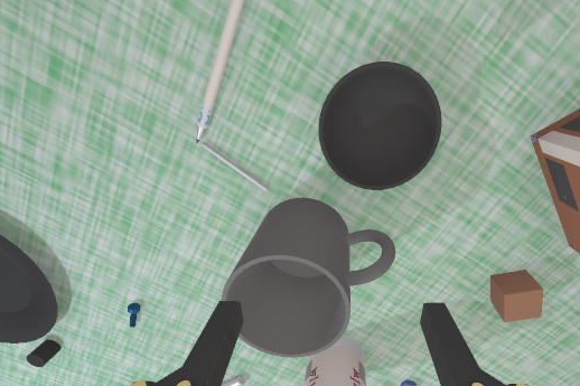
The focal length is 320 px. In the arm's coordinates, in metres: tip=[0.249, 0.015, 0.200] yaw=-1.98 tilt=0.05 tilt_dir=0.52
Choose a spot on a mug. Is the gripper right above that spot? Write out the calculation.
Mug: pixel (297, 291)
Where the gripper would land: (339, 205)
Gap right in the image ≈ -0.036 m
Gap up in the image ≈ -0.075 m
Image right, in the arm's axes = (cos(yaw), sin(yaw)) = (cos(-1.98), sin(-1.98)) = (-0.398, -0.917)
Image up, in the arm's axes = (-sin(yaw), cos(yaw)) = (0.917, -0.398)
Move = gap right · image right + gap up · image up = -0.036 · (-0.398, -0.917) + (-0.075) · (0.917, -0.398) = (-0.054, 0.063) m
Goal = tip + move = (0.249, 0.015) + (-0.054, 0.063) = (0.195, 0.078) m
Length of the move = √((-0.054)² + 0.063²) = 0.083 m
Lined up (within 0.02 m)? 0.083 ≥ 0.02, so no
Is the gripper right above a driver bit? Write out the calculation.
Driver bit: pixel (234, 167)
Where the gripper would land: (339, 205)
Gap right in the image ≈ -0.087 m
Gap up in the image ≈ 0.033 m
Image right, in the arm's axes = (cos(yaw), sin(yaw)) = (cos(-1.98), sin(-1.98)) = (-0.398, -0.917)
Image up, in the arm's axes = (-sin(yaw), cos(yaw)) = (0.917, -0.398)
Move = gap right · image right + gap up · image up = -0.087 · (-0.398, -0.917) + 0.033 · (0.917, -0.398) = (0.065, 0.067) m
Goal = tip + move = (0.249, 0.015) + (0.065, 0.067) = (0.314, 0.082) m
Length of the move = √(0.065² + 0.067²) = 0.093 m
Lined up (within 0.02 m)? 0.093 ≥ 0.02, so no
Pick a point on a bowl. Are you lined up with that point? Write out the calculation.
Bowl: pixel (380, 125)
Where the gripper would land: (339, 205)
Gap right in the image ≈ 0.031 m
Gap up in the image ≈ 0.068 m
Image right, in the arm's axes = (cos(yaw), sin(yaw)) = (cos(-1.98), sin(-1.98)) = (-0.398, -0.917)
Image up, in the arm's axes = (-sin(yaw), cos(yaw)) = (0.917, -0.398)
Move = gap right · image right + gap up · image up = 0.031 · (-0.398, -0.917) + 0.068 · (0.917, -0.398) = (0.050, -0.055) m
Goal = tip + move = (0.249, 0.015) + (0.050, -0.055) = (0.299, -0.040) m
Length of the move = √(0.050² + (-0.055)²) = 0.074 m
Lined up (within 0.02 m)? 0.074 ≥ 0.02, so no
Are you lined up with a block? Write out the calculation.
Block: pixel (516, 295)
Where the gripper would land: (339, 205)
Gap right in the image ≈ 0.158 m
Gap up in the image ≈ -0.069 m
Image right, in the arm's axes = (cos(yaw), sin(yaw)) = (cos(-1.98), sin(-1.98)) = (-0.398, -0.917)
Image up, in the arm's axes = (-sin(yaw), cos(yaw)) = (0.917, -0.398)
Move = gap right · image right + gap up · image up = 0.158 · (-0.398, -0.917) + (-0.069) · (0.917, -0.398) = (-0.126, -0.117) m
Goal = tip + move = (0.249, 0.015) + (-0.126, -0.117) = (0.123, -0.102) m
Length of the move = √((-0.126)² + (-0.117)²) = 0.172 m
Lined up (within 0.02 m)? 0.172 ≥ 0.02, so no
